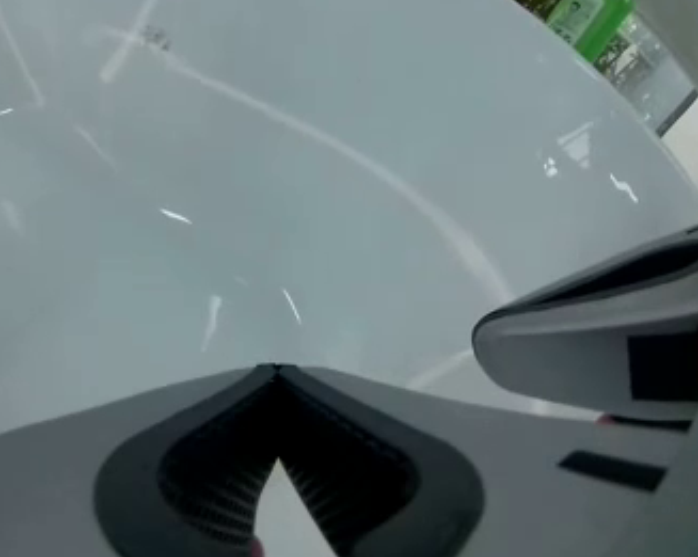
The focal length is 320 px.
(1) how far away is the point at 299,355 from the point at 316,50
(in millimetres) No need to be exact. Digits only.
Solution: 327
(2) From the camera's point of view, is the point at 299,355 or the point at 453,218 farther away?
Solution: point at 299,355
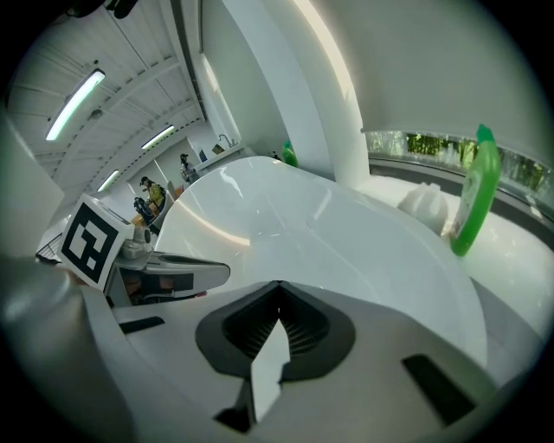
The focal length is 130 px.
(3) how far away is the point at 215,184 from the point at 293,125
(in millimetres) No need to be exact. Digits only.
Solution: 652
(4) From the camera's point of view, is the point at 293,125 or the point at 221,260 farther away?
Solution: point at 221,260
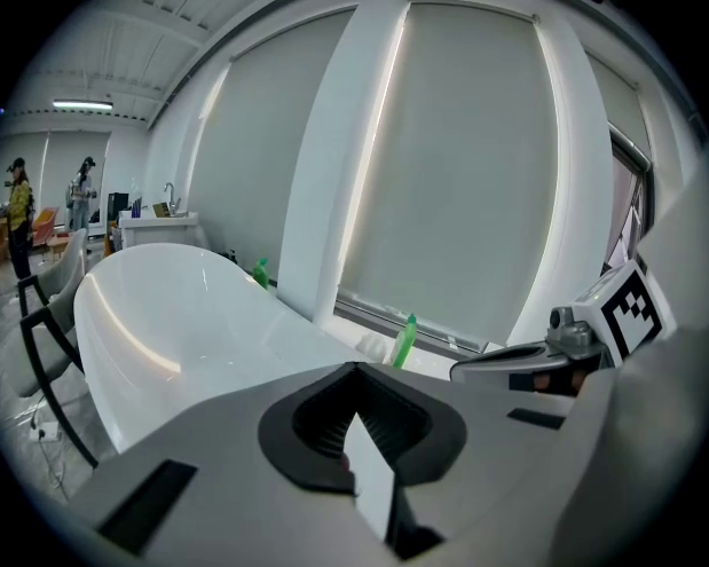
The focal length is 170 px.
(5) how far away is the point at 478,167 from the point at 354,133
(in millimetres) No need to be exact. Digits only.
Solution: 454
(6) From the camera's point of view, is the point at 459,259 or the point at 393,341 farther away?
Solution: point at 393,341
